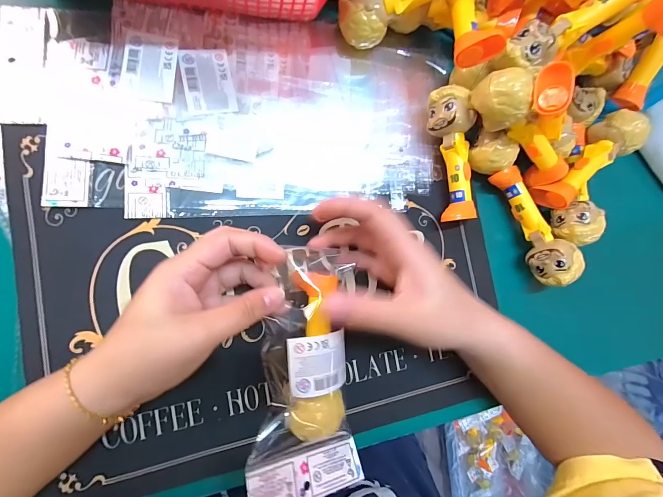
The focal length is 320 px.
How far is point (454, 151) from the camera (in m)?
0.28
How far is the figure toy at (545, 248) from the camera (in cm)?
30.8
